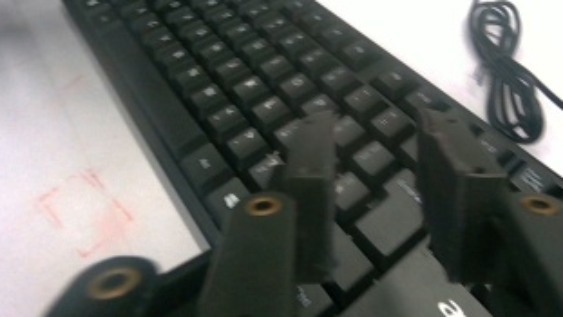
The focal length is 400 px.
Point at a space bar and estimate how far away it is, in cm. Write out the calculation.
Location: (178, 129)
Edges: (135, 101), (164, 82)
Size in the image = √((164 - 135)² + (101 - 82)²) = 35 px
Real size ≈ 1.7 cm
Depth = focal length × real size / size in the image = 400 × 1.7 / 35 = 19.4 cm
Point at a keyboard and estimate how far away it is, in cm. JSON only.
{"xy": [229, 57], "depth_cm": 21.5}
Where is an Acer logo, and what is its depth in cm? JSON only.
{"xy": [449, 308], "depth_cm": 13.3}
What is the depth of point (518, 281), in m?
0.06
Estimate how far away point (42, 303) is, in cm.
15.2
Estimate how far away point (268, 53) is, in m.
0.21
